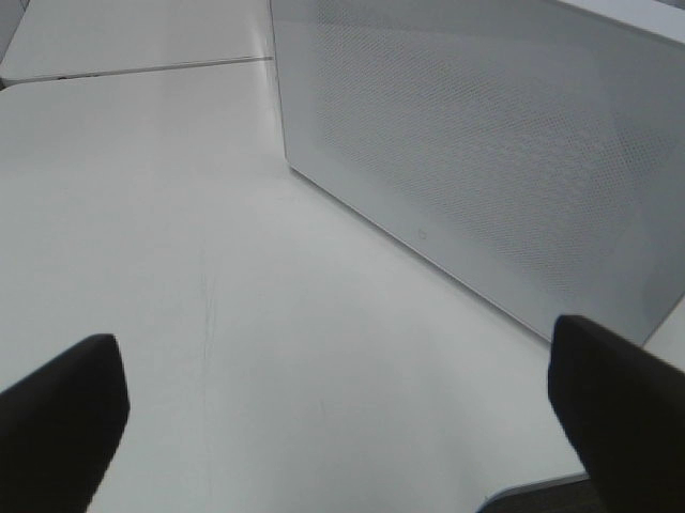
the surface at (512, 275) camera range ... 395mm
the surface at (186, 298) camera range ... 447mm
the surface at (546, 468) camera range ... 349mm
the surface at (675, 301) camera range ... 302mm
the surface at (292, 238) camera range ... 490mm
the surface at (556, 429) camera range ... 367mm
